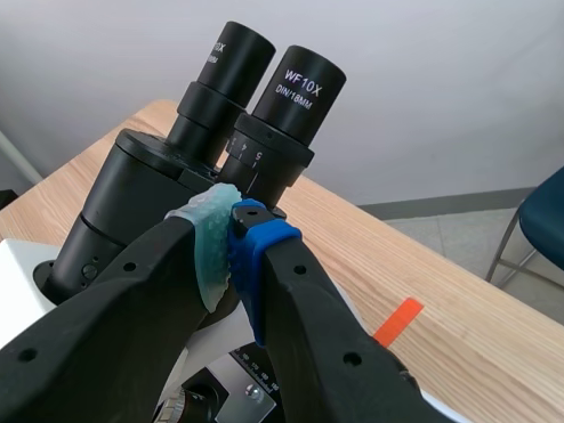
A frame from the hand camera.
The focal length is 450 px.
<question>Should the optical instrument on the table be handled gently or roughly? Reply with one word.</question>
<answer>Gently</answer>
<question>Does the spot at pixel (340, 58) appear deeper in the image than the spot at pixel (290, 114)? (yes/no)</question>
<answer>yes</answer>
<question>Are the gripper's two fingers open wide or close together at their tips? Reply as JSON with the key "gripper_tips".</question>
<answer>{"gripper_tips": "close together"}</answer>
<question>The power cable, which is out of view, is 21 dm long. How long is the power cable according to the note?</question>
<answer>The power cable is 21 dm long.</answer>
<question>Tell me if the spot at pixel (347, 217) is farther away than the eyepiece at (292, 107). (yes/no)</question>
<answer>yes</answer>
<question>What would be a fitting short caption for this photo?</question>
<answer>Robot gripper in front of a microscope</answer>
